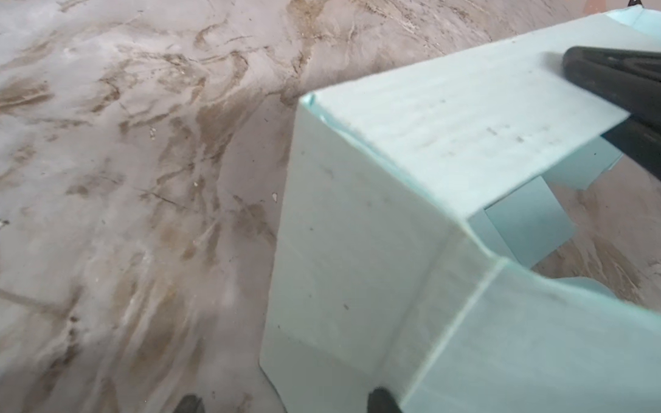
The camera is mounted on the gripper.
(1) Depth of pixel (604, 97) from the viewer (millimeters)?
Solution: 114 millimetres
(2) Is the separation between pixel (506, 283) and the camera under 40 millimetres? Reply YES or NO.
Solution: NO
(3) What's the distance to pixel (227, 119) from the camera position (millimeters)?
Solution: 191 millimetres
